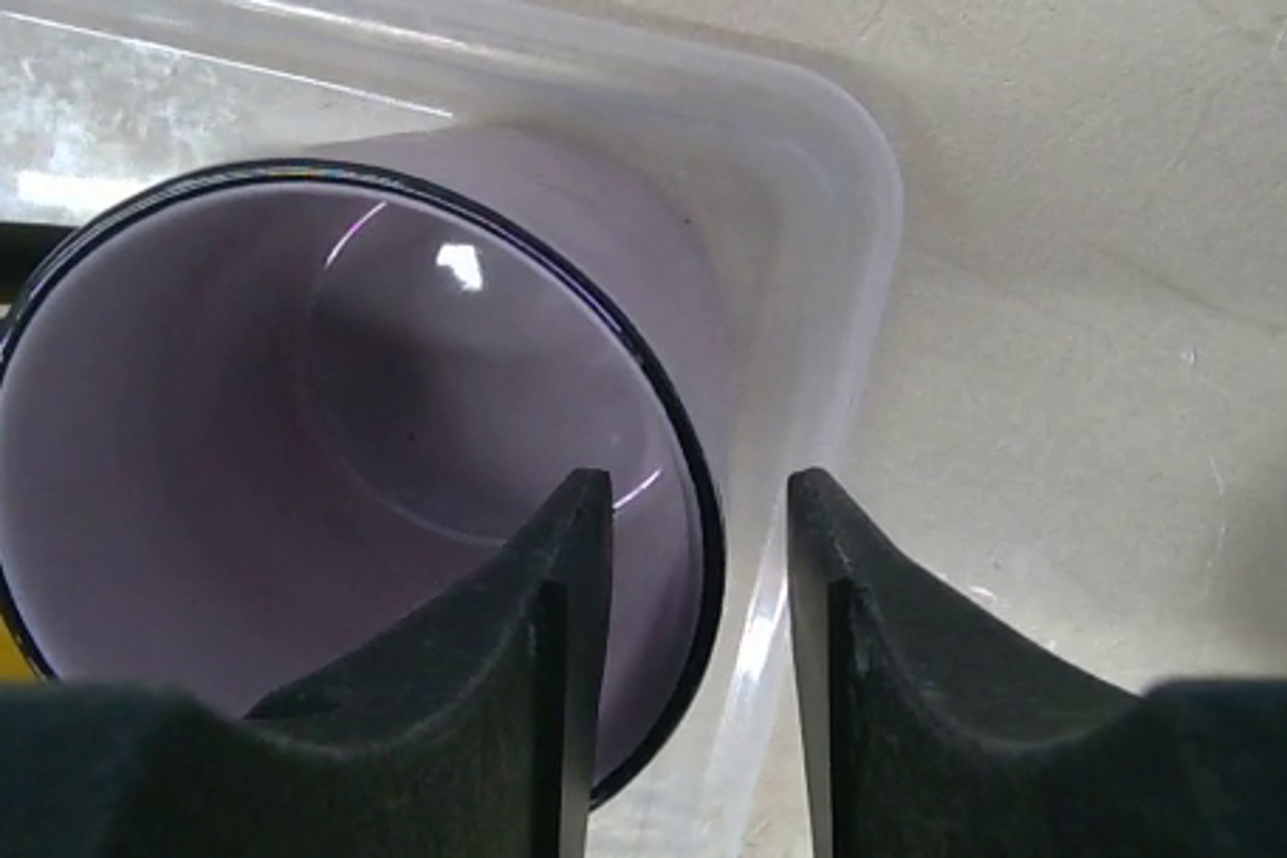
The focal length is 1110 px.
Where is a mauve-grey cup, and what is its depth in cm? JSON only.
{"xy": [297, 385], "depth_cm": 19.9}
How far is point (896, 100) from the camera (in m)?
0.19
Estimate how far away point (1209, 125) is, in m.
0.19
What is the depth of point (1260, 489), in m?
0.21
